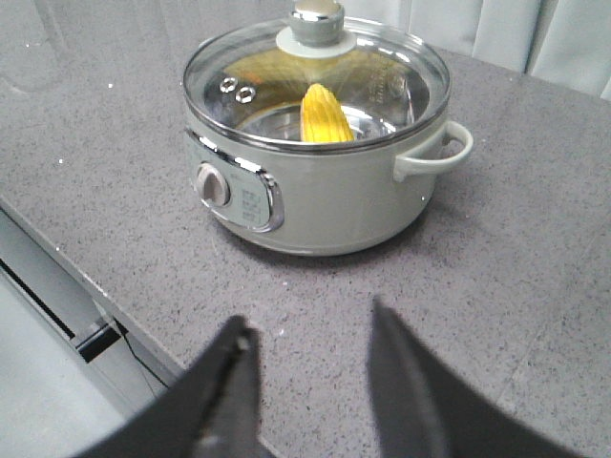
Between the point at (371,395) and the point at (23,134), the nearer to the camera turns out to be the point at (371,395).
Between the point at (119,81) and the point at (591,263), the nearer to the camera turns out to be the point at (591,263).
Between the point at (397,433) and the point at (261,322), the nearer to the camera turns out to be the point at (397,433).
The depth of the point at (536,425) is 33.5 cm.
